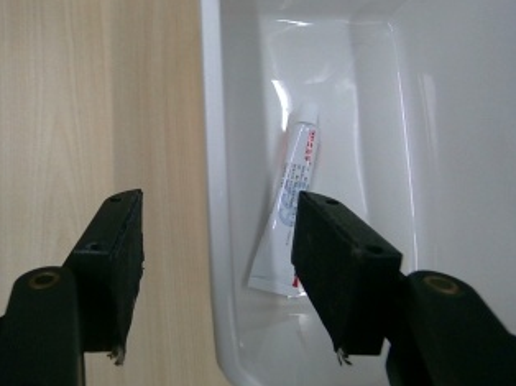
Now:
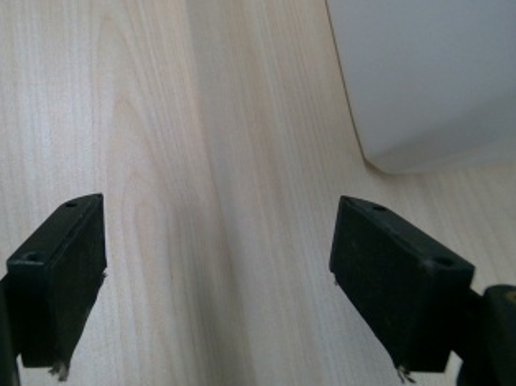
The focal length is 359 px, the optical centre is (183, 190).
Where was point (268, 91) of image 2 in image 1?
[159, 234]
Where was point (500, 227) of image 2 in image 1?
[292, 338]
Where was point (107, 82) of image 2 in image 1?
[51, 218]
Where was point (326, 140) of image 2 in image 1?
[192, 272]
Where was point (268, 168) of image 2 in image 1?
[152, 287]
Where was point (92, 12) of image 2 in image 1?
[46, 165]
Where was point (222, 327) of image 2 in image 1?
out of view
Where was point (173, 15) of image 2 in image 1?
[102, 174]
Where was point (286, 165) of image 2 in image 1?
[164, 286]
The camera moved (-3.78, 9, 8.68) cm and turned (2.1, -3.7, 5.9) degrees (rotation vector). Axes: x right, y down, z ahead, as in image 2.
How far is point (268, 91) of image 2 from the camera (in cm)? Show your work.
Match in image 1: (159, 234)
Lens distortion: small
With the camera's turn undone = (159, 234) rotated by (-2.1, 3.7, -5.9) degrees = (187, 248)
Disparity in y = 248 − 91 = 157 px
Pixels from centre = 248 − 190 = 58 px
Depth = (focal length × move down − pixels from centre × move ahead) ÷ disparity = (359 × 9 − 58 × 8.68) ÷ 157 = (3231 − 503.44) ÷ 157 = 2727.56 ÷ 157 = 17.4 cm
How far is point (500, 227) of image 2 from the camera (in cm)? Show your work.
Match in image 1: (292, 338)
Lens distortion: small
With the camera's turn undone = (292, 338) rotated by (-2.1, 3.7, -5.9) degrees = (336, 344)
Disparity in x = 336 − 500 = -164 px
Pixels from centre = 336 − 183 = 153 px
Depth = (focal length × move right − pixels from centre × move ahead) ÷ disparity = (359 × (-3.78) − 153 × 8.68) ÷ (-164) = (-1357.02 − 1328.04) ÷ (-164) = -2685.06 ÷ (-164) = 16.4 cm
